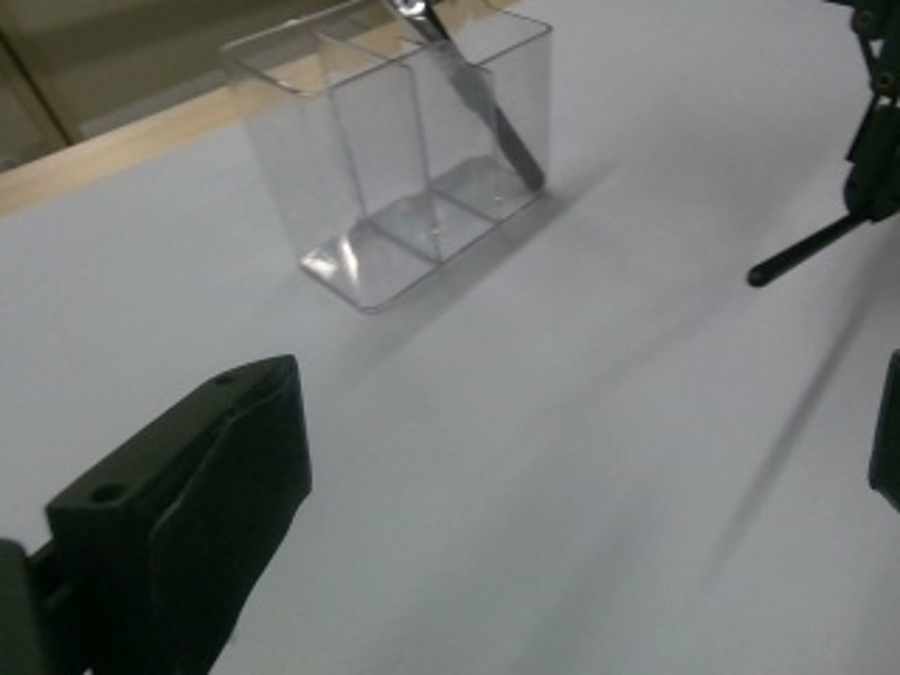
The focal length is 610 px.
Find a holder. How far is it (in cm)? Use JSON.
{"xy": [397, 122], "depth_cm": 22.5}
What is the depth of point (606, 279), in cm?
28.2
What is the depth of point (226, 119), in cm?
43.0
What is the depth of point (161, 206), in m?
0.324
